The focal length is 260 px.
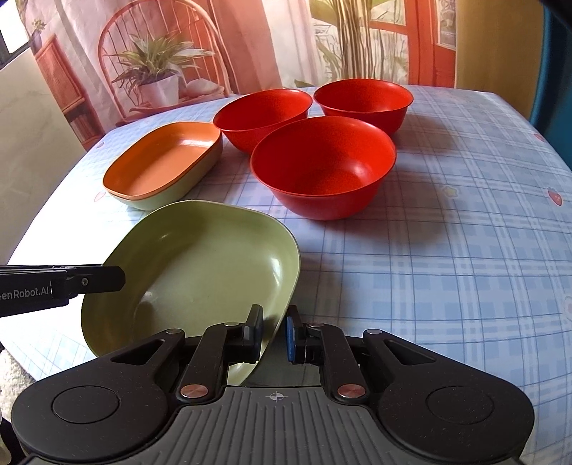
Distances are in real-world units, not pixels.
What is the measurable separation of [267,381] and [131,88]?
2.791 ft

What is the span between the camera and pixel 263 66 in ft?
1.735

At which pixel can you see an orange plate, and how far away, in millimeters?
(161, 161), 351 millimeters

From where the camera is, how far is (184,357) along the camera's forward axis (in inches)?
3.17

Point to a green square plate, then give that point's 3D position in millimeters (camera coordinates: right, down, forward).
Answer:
(200,257), at (-56, 6, 200)

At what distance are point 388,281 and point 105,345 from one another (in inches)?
8.21

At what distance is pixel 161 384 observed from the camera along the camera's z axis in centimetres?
6.2

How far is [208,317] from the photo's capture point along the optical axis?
0.172 m

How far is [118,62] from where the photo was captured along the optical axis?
0.542m

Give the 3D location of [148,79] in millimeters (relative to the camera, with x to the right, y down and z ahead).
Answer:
(-356, -483, 586)

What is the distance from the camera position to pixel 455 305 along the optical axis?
159 millimetres

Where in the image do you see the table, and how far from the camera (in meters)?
(465,250), 0.181 meters

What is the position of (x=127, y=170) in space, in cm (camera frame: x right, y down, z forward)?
(-20.9, -11.2, 33.0)

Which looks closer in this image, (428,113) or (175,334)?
(175,334)

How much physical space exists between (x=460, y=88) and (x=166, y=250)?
0.633 meters

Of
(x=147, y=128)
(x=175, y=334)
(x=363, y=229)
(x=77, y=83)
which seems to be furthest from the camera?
(x=77, y=83)

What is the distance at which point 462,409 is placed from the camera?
4.1 cm

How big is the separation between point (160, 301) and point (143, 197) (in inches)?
5.08

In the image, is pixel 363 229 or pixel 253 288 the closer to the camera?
pixel 253 288

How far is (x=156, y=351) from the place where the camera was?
0.071m
